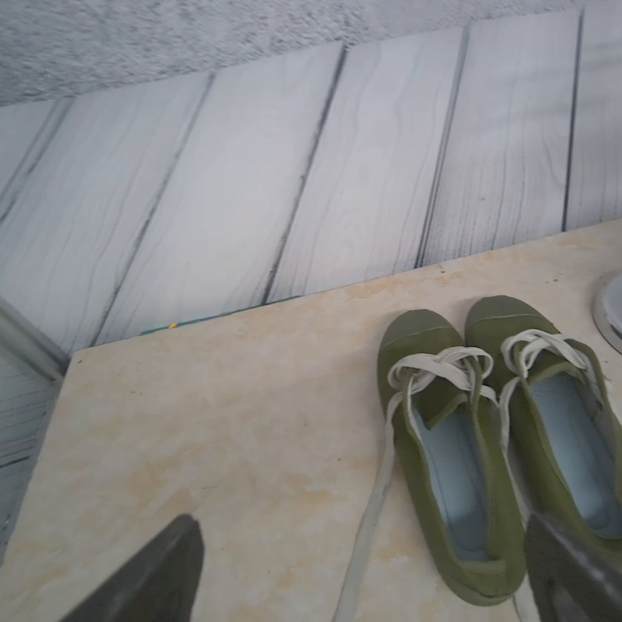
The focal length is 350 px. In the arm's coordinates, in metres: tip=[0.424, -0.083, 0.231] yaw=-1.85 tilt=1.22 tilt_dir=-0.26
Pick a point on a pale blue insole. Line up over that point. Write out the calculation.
Pale blue insole: at (454, 473)
Going straight down, the gripper lands at: (372, 615)
Offset right in the picture ≈ 0.071 m
Offset up in the picture ≈ 0.081 m
Picture right, in the arm's axes = (cos(yaw), sin(yaw)) = (cos(-1.85), sin(-1.85)) = (-0.276, -0.961)
Picture up, in the arm's axes = (-sin(yaw), cos(yaw)) = (0.961, -0.276)
Move = offset right × picture right + offset up × picture up = 0.071 × (-0.276, -0.961) + 0.081 × (0.961, -0.276) = (0.058, -0.091) m
Goal = tip + move = (0.424, -0.083) + (0.058, -0.091) = (0.482, -0.174) m
Distance to move = √(0.058² + (-0.091)²) = 0.108 m
Lined up before moving (within 0.02 m)? 0.108 ≥ 0.02, so no
